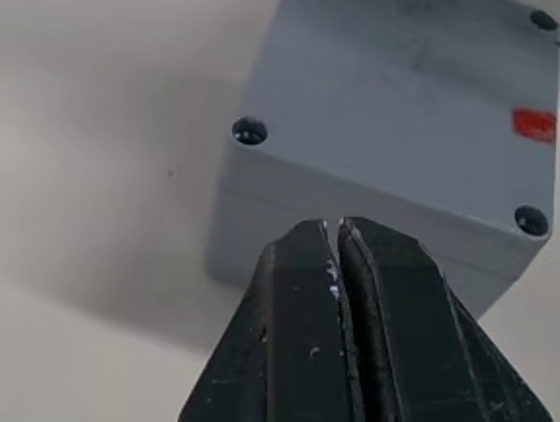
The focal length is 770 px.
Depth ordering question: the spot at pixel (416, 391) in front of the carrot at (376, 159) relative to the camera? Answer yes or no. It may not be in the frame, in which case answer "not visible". not visible
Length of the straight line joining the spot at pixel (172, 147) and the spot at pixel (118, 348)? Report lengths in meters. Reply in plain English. distance from the spot at pixel (172, 147) to the spot at pixel (118, 348) is roughly 0.063 m
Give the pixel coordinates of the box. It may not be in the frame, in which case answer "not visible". (397, 108)
